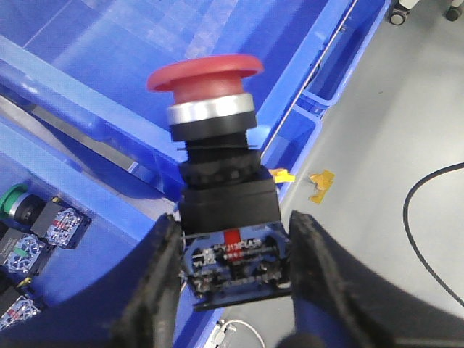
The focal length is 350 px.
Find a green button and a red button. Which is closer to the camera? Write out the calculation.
Green button: pixel (13, 199), depth ≈ 34.3 cm
Red button: pixel (206, 76), depth ≈ 11.5 cm
Depths: 11.5 < 34.3
Closer: red button
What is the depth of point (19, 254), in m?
0.329
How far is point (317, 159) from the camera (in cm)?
127.1
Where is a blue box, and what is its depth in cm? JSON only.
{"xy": [94, 108], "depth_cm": 24.7}
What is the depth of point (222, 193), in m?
0.118
